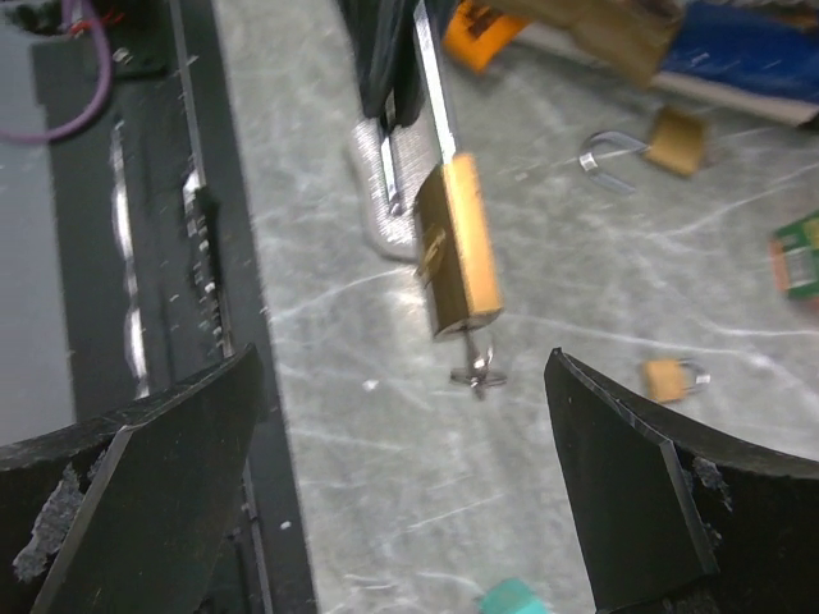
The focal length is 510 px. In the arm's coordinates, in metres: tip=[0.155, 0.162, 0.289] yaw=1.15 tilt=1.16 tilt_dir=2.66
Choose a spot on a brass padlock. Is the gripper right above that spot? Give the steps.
Brass padlock: at (456, 269)
Going straight down, the gripper lands at: (372, 419)
Offset right in the image ~ 0.014 m
Offset up in the image ~ 0.024 m
Image right, in the arm's axes = (cos(yaw), sin(yaw)) = (cos(1.15), sin(1.15)) = (0.408, 0.913)
Image up, in the arm's axes = (-sin(yaw), cos(yaw)) = (-0.913, 0.408)
Move = offset right * image right + offset up * image up = 0.014 * (0.408, 0.913) + 0.024 * (-0.913, 0.408) = (-0.016, 0.023) m
New position = tip + move = (0.155, 0.162) + (-0.016, 0.023) = (0.139, 0.185) m
Distance to move = sqrt((-0.016)**2 + 0.023**2) = 0.028 m
Lined up (within 0.02 m)? 0.028 >= 0.02, so no
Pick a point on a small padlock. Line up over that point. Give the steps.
Small padlock: at (672, 377)
Going straight down, the gripper lands at: (372, 419)
Offset right in the image ~ 0.262 m
Offset up in the image ~ 0.036 m
Image right, in the arm's axes = (cos(yaw), sin(yaw)) = (cos(1.15), sin(1.15)) = (0.408, 0.913)
Image up, in the arm's axes = (-sin(yaw), cos(yaw)) = (-0.913, 0.408)
Move = offset right * image right + offset up * image up = 0.262 * (0.408, 0.913) + 0.036 * (-0.913, 0.408) = (0.074, 0.254) m
New position = tip + move = (0.155, 0.162) + (0.074, 0.254) = (0.229, 0.416) m
Distance to move = sqrt(0.074**2 + 0.254**2) = 0.265 m
Lined up to begin with (within 0.02 m)? 0.265 >= 0.02, so no
